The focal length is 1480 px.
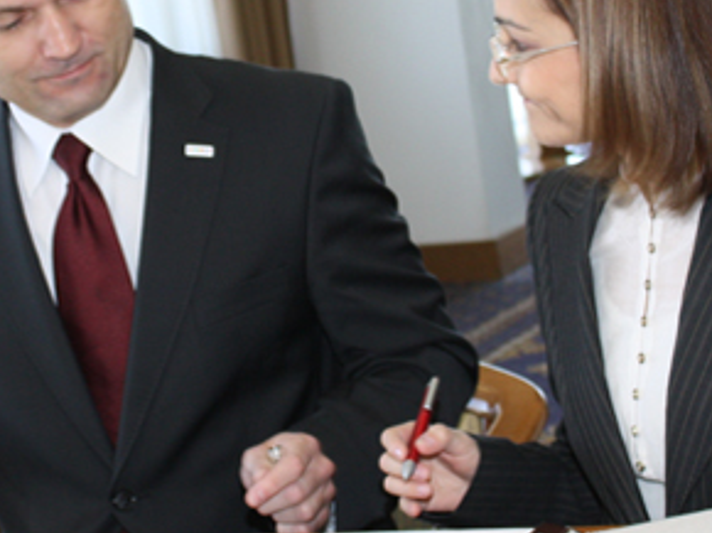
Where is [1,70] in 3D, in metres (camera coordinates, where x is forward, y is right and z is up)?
(2.02, -0.49, 0.27)

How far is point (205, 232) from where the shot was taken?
2.05 m

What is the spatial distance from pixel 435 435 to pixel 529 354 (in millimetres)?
3512

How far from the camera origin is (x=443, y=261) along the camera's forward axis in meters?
6.38

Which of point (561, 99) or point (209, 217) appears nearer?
point (561, 99)

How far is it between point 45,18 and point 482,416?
86 centimetres

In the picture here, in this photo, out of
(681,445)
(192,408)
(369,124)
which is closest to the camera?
(681,445)

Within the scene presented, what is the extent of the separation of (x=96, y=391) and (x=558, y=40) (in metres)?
0.82

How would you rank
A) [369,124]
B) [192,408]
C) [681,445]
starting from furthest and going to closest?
[369,124] → [192,408] → [681,445]

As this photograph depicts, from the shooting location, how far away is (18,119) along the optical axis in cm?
218

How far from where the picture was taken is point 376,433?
1.92 m

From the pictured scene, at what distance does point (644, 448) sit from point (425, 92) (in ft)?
15.1

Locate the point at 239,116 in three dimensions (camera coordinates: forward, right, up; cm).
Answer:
(214, -17, 22)

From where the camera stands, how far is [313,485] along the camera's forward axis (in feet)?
5.34

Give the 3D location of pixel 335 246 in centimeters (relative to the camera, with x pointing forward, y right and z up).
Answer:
(210, -3, 3)

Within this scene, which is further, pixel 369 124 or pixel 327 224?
pixel 369 124

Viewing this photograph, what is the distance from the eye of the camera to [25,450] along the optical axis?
2.08m

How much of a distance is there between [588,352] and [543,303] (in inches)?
5.3

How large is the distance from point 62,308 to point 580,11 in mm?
854

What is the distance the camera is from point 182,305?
2016mm

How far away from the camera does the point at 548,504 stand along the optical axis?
1770 millimetres

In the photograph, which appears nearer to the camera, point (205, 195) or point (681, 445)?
point (681, 445)

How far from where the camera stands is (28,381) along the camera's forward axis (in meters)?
2.05
